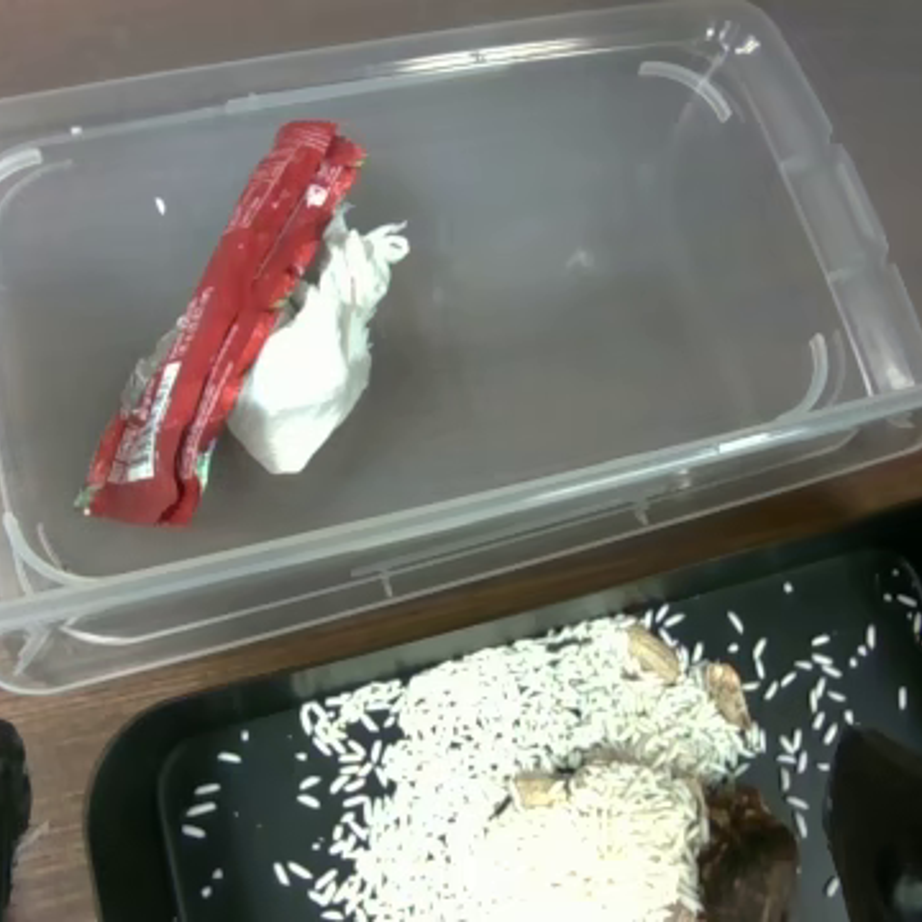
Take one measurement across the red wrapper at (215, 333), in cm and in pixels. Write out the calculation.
True span ≈ 12.9 cm
Edge pixels: (126, 520), (317, 123)
Span in the image = √((317 − 126)² + (520 − 123)²) = 441 px
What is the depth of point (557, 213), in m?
0.289
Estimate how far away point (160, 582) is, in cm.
14.5
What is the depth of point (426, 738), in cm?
23.6
